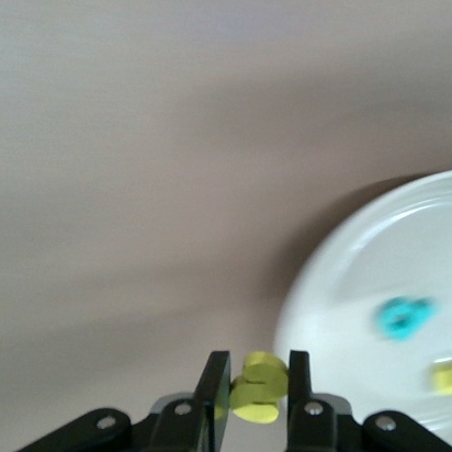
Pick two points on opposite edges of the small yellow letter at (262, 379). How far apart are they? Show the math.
Real size ≈ 2.6 cm
Edges: (246, 420), (273, 354)
Size in pixels = √((273 - 246)² + (420 - 354)²) = 71 px
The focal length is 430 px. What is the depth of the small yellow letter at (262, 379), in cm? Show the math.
Distance = focal length · real size / size in pixels = 430 · 2.6 / 71 = 15.7 cm
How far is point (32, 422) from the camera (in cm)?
24.9
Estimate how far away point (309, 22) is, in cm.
19.8
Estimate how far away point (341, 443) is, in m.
0.11
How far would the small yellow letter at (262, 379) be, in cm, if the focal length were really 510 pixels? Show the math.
Distance = focal length · real size / size in pixels = 510 · 2.6 / 71 = 18.7 cm
